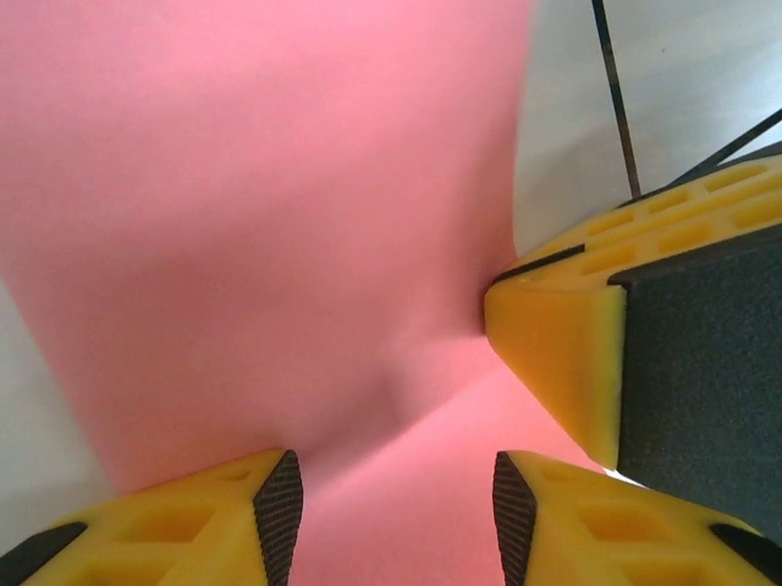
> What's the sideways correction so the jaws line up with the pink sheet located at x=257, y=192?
Left: 2.4 centimeters
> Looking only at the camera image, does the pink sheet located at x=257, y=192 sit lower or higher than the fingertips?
Higher
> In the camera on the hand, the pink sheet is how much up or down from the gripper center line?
Up: 5.1 centimeters
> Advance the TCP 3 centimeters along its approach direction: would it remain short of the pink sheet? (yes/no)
No
